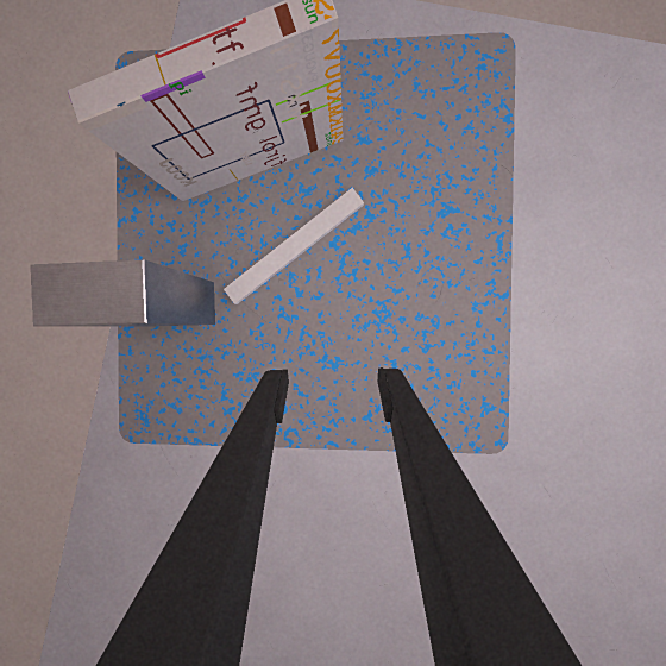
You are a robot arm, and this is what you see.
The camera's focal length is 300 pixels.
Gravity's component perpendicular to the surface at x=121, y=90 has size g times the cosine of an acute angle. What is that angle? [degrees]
Approx. 0°.
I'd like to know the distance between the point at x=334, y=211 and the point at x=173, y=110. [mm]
Approx. 131 millimeters.
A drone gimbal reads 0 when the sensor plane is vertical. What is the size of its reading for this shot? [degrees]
Approx. 86°.
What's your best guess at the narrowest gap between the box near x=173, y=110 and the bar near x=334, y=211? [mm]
Approx. 45 millimeters.
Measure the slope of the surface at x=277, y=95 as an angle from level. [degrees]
Approx. 90°.
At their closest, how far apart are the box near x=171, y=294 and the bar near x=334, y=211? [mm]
Approx. 11 millimeters.
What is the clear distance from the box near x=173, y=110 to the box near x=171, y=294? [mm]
Approx. 76 millimeters.
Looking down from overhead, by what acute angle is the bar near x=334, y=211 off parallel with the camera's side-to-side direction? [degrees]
Approx. 37°.
